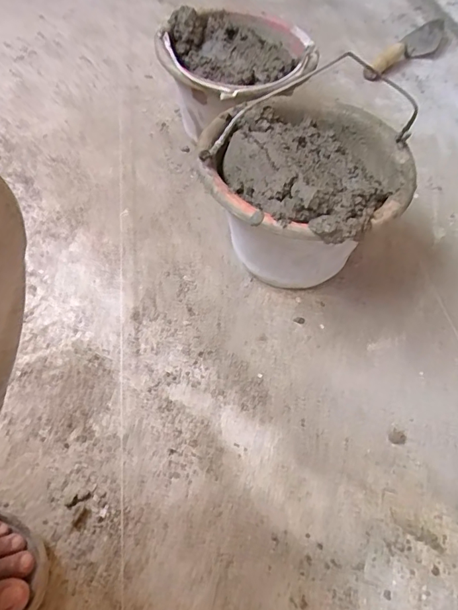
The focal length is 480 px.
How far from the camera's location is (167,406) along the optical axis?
0.536 metres

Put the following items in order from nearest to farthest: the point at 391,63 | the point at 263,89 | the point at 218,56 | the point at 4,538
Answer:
the point at 4,538, the point at 263,89, the point at 218,56, the point at 391,63

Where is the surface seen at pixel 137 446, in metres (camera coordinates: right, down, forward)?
(-0.097, 0.151, 0.508)

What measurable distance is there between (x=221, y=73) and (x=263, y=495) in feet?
1.996

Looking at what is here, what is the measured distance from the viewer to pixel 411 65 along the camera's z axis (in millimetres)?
1017

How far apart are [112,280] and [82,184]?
0.228m

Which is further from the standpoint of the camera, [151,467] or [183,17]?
[183,17]

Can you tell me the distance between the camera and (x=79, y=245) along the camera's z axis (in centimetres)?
69.2

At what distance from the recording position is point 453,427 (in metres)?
0.535

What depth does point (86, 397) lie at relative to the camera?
54.0cm

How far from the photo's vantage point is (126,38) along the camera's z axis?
3.695ft

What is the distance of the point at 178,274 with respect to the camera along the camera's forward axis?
0.657 m

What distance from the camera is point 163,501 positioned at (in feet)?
1.562

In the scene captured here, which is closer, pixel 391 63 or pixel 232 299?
pixel 232 299

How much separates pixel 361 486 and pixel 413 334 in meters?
0.220

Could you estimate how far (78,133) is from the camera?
0.864m

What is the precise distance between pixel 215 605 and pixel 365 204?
1.361 feet

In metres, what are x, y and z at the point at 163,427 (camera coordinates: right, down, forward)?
(-0.071, 0.134, 0.522)

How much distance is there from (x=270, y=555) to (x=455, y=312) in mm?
397

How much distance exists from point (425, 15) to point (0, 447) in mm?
1287

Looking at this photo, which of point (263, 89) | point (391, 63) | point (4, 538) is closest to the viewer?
point (4, 538)

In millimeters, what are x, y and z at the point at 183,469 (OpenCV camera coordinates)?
(-47, 170, 496)

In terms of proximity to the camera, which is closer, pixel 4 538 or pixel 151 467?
pixel 4 538
